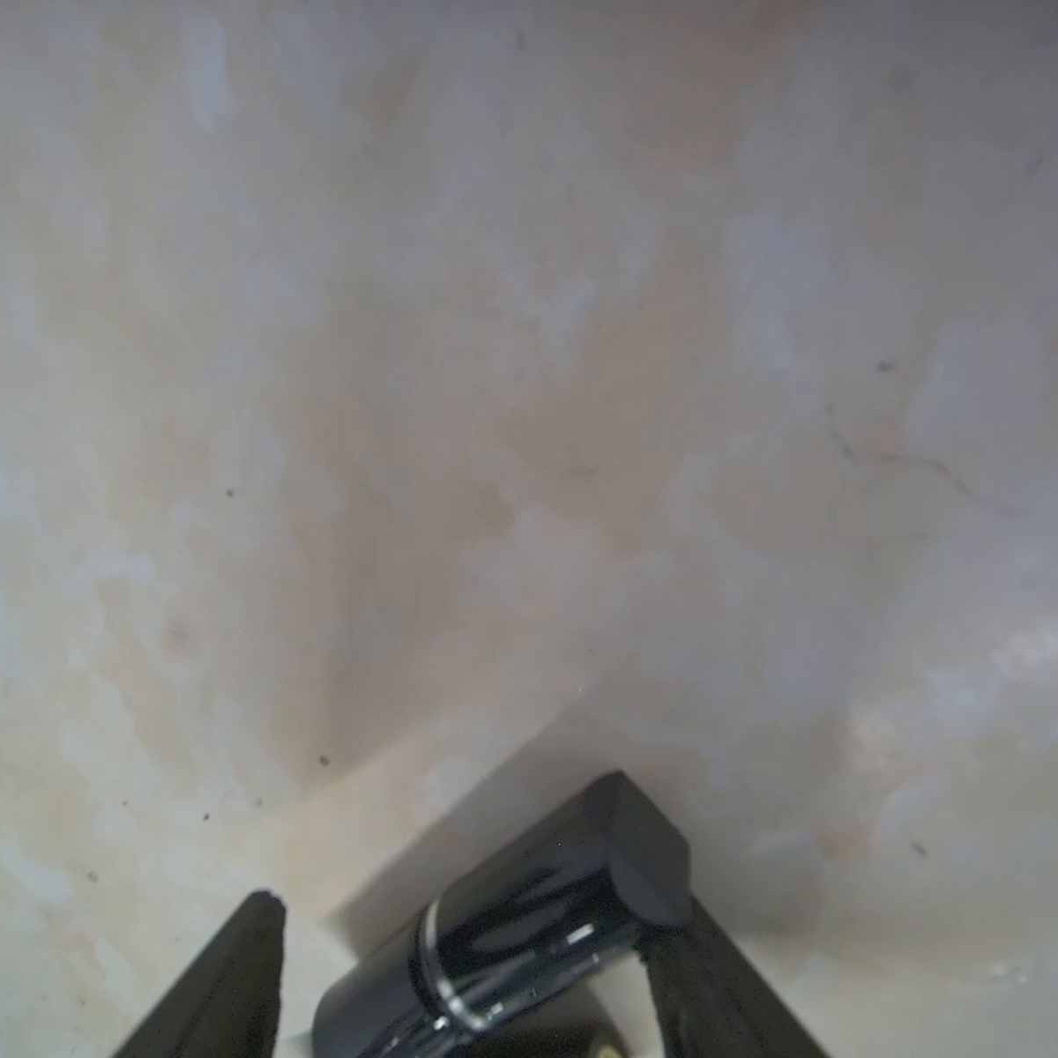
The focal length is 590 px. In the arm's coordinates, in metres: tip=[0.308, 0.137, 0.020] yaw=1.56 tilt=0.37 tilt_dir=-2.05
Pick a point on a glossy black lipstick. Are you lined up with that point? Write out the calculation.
Glossy black lipstick: at (550, 879)
Where the gripper would land: (466, 903)
Error right in the picture ≈ 0.014 m
Error up in the picture ≈ 0.013 m
Picture right, in the arm's axes = (cos(yaw), sin(yaw)) = (cos(1.56), sin(1.56)) = (0.011, 1.000)
Picture up, in the arm's axes = (-sin(yaw), cos(yaw)) = (-1.000, 0.011)
Move = error right × picture right + error up × picture up = 0.014 × (0.011, 1.000) + 0.013 × (-1.000, 0.011) = (-0.013, 0.014) m
New position = tip + move = (0.308, 0.137) + (-0.013, 0.014) = (0.295, 0.151) m
Distance to move = √((-0.013)² + 0.014²) = 0.019 m
Lined up (within 0.02 m)? 0.019 < 0.02, so yes
